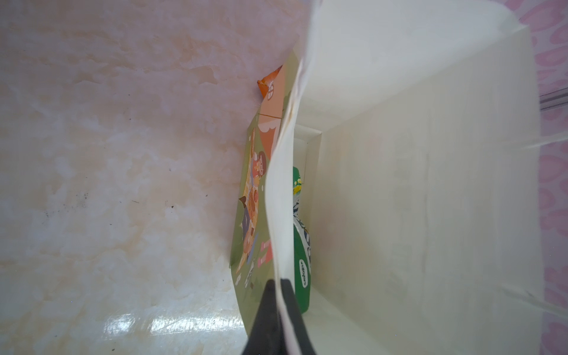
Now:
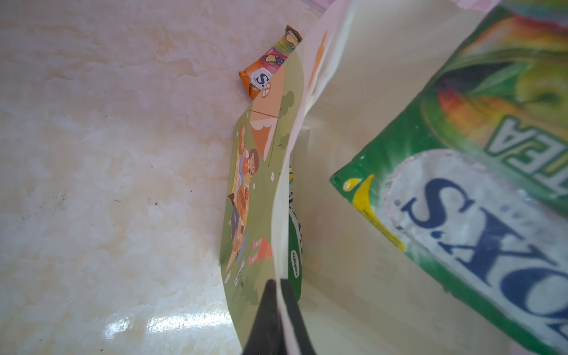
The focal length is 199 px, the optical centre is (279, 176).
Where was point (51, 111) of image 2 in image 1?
[79, 113]
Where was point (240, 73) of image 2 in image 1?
[259, 81]
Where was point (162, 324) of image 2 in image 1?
[172, 327]
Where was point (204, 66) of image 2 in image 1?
[224, 74]
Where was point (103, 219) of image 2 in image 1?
[121, 219]
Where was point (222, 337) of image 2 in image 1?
[230, 343]
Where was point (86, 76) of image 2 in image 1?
[113, 80]
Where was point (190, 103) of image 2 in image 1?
[209, 109]
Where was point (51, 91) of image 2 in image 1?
[80, 93]
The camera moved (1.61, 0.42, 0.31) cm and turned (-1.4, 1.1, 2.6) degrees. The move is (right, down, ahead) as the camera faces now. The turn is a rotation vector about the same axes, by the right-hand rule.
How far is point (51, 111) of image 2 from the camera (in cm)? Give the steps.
In image 1: (79, 113)
Lens distortion: small
Without the rotation = (79, 113) rotated by (1.4, -1.1, -2.6) degrees = (67, 116)
Shift in x = 67 - 51 = 16 px
Pixels from centre = 67 - 279 = -212 px
Depth = (focal length * move right - pixels from centre * move ahead) / shift = (199 * 1.61 - (-212) * 0.31) / 16 = (320.39 - (-65.72)) / 16 = 386.11 / 16 = 24.1 cm
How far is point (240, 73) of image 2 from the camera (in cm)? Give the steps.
In image 1: (259, 81)
Lens distortion: small, but non-square pixels can throw off triangulation
Depth by eye ~ 31.5 cm
